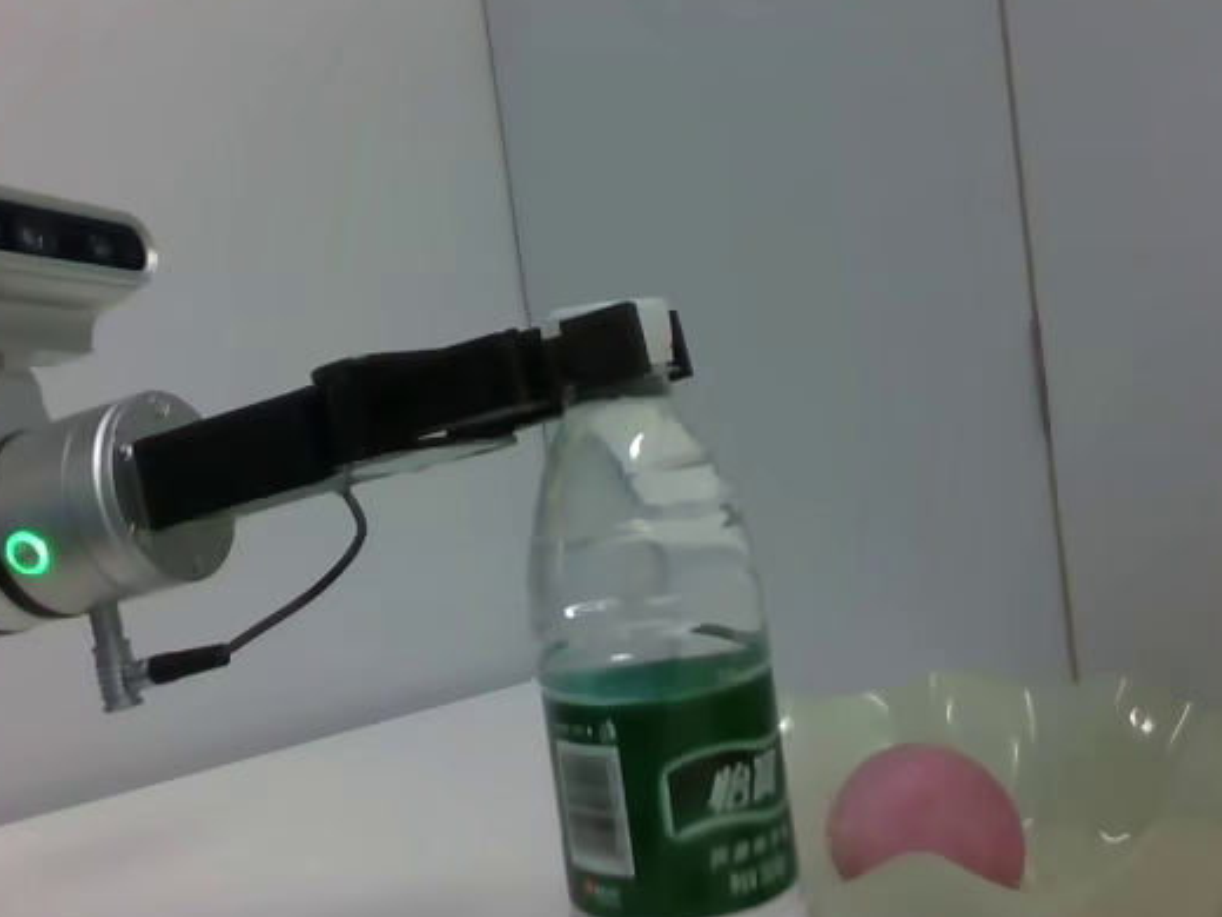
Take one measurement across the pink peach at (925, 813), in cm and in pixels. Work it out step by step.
True size ≈ 6.5 cm
Endpoints: (831, 809), (1018, 817)
Apparent size = √((1018 - 831)² + (817 - 809)²) = 187 px
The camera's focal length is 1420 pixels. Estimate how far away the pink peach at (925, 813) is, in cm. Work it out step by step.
Depth = focal length · true size / apparent size = 1420 · 6.5 / 187 = 49.4 cm
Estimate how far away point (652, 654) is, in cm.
34.0
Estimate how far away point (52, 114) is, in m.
0.822
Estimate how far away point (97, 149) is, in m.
0.833
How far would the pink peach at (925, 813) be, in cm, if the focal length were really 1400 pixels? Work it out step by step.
Depth = focal length · true size / apparent size = 1400 · 6.5 / 187 = 48.7 cm
